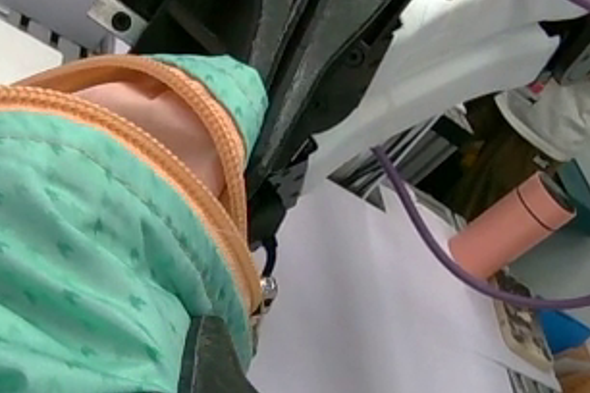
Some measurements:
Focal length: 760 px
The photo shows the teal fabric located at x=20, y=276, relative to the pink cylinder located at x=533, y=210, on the left.
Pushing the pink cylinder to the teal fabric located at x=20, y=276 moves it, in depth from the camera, closer
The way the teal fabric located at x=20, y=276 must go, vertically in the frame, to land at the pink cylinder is up.
